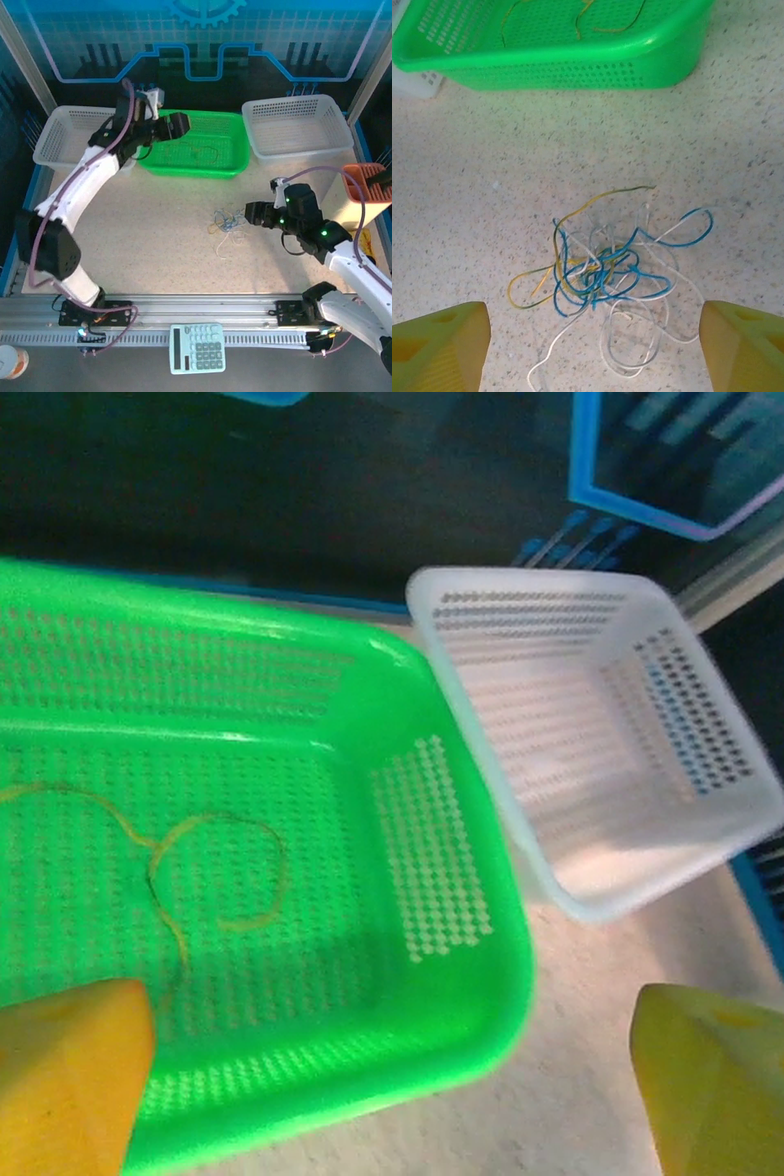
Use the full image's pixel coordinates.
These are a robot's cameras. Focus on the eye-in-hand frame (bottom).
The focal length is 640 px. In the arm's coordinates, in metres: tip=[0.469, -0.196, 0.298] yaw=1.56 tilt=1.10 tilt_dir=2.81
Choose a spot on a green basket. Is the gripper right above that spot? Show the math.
Green basket: pixel (495, 932)
Spot straight below the gripper: (85, 1106)
Offset right in the image ~ 0.187 m
Offset up in the image ~ 0.094 m
Image right, in the arm's axes = (cos(yaw), sin(yaw)) = (cos(1.56), sin(1.56)) = (0.011, 1.000)
Image up, in the arm's axes = (-sin(yaw), cos(yaw)) = (-1.000, 0.011)
Move = offset right * image right + offset up * image up = 0.187 * (0.011, 1.000) + 0.094 * (-1.000, 0.011) = (-0.092, 0.188) m
New position = tip + move = (0.469, -0.196) + (-0.092, 0.188) = (0.377, -0.008) m
Length of the move = sqrt((-0.092)**2 + 0.188**2) = 0.209 m
Lined up (within 0.02 m)? 0.209 >= 0.02, so no
